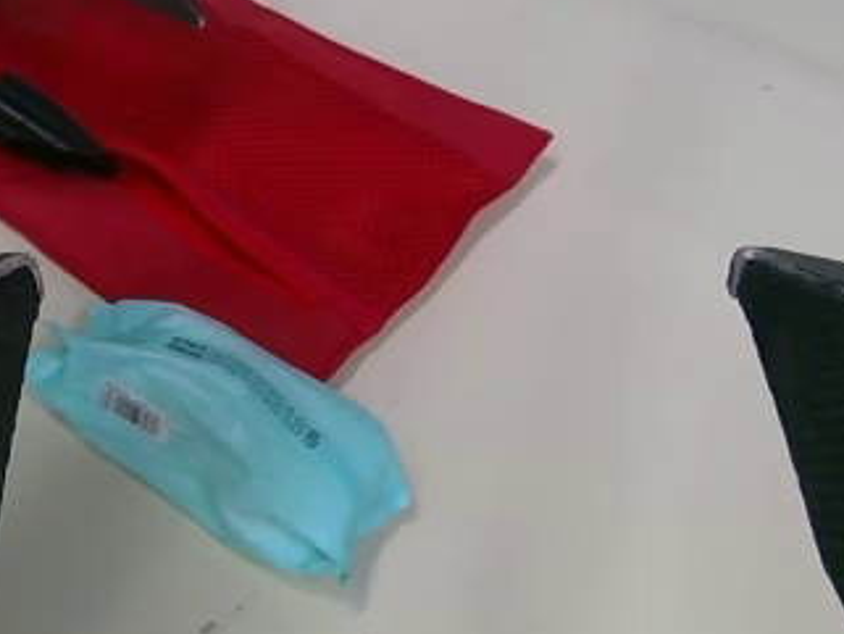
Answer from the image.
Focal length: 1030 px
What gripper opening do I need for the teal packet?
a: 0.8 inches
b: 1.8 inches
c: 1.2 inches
b
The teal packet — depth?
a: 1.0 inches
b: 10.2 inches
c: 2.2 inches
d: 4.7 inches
b
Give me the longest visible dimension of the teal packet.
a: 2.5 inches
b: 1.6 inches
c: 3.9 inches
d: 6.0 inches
c
